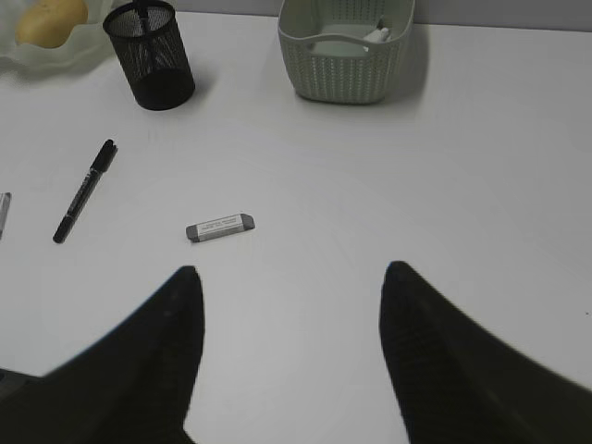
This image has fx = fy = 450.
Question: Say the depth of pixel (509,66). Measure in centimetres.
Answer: 56.7 centimetres

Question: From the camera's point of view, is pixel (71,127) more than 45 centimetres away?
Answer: yes

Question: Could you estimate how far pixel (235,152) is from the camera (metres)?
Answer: 0.513 metres

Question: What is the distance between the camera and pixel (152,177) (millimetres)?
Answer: 498 millimetres

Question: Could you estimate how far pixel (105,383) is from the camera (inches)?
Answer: 2.8 inches

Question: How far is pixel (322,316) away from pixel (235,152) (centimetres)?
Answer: 22.3 centimetres

